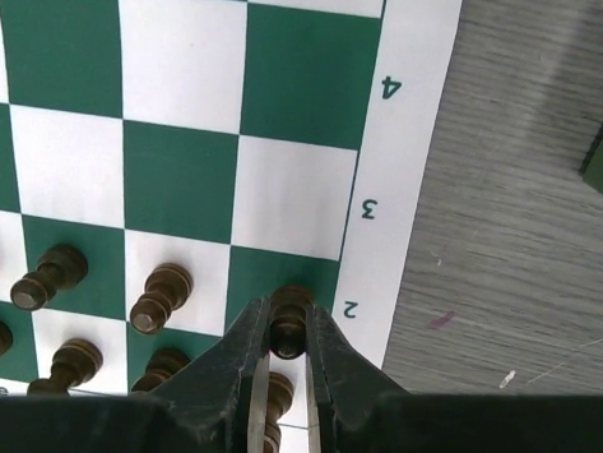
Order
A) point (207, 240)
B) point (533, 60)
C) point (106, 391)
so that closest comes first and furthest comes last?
1. point (533, 60)
2. point (207, 240)
3. point (106, 391)

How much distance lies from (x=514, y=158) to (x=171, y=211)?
109 millimetres

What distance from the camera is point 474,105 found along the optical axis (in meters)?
0.147

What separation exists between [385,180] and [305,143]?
0.027 metres

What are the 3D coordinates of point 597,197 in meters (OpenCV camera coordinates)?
(0.090, -0.009, 0.153)

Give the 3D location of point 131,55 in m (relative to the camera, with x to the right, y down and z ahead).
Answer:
(-0.050, -0.050, 0.149)

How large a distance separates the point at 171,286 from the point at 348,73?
87 mm

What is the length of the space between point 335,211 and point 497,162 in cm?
5.1

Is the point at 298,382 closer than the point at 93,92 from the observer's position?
No

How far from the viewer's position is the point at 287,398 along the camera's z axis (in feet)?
0.595

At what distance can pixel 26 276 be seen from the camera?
0.155 meters

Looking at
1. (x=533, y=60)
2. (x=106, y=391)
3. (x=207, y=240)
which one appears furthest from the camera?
(x=106, y=391)

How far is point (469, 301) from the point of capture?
6.64 inches

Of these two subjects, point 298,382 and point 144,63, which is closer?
point 144,63

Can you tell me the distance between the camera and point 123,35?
5.79 inches

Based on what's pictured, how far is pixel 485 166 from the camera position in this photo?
0.152 meters

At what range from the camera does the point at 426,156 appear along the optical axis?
0.498 feet

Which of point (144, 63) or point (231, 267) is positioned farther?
point (231, 267)

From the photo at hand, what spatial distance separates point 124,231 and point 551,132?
0.453 ft

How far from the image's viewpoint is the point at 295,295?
0.162m

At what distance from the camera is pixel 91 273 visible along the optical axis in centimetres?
17.6

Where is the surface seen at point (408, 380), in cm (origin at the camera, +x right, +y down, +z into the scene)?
(4.0, 5.7, 18.2)

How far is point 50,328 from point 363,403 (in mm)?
154
